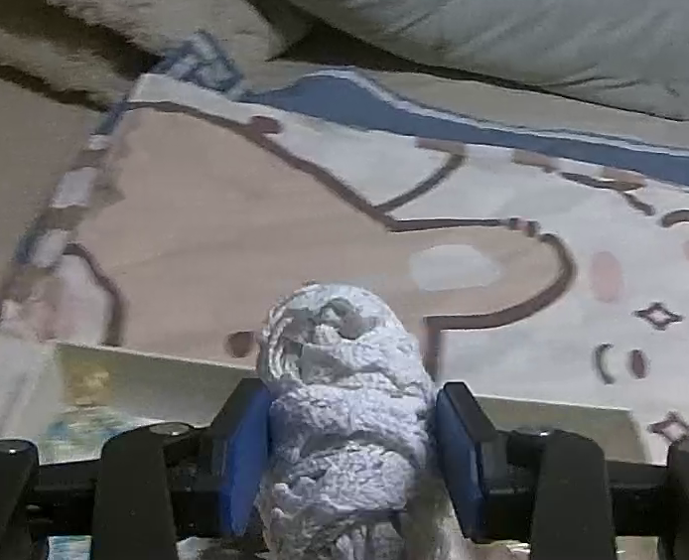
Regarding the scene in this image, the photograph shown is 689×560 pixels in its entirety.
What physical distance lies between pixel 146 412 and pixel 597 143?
478 mm

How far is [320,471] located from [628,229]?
48.4 centimetres

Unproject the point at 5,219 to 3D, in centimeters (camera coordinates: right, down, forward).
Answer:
(-24.7, -4.1, 50.2)

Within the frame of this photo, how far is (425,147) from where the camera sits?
591mm

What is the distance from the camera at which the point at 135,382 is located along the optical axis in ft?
1.219

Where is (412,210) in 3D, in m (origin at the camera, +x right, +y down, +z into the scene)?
(0.051, -0.051, 0.553)

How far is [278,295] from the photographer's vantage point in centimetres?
48.1

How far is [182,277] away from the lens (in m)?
0.468

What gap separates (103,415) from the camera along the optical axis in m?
0.347

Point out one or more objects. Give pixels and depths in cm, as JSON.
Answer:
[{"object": "pale blue-white crocheted scrunchie", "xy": [342, 455], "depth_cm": 13.9}, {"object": "white tray", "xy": [148, 370], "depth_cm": 36.8}]

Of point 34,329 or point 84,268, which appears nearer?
point 34,329

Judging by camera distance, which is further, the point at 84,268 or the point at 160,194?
the point at 160,194

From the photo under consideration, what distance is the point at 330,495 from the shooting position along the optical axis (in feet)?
0.439

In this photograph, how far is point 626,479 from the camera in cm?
10.0

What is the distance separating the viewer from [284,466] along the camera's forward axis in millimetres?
142

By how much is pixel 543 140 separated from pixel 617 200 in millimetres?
98

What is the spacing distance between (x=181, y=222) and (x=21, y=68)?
0.870 ft

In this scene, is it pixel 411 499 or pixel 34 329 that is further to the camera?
pixel 34 329
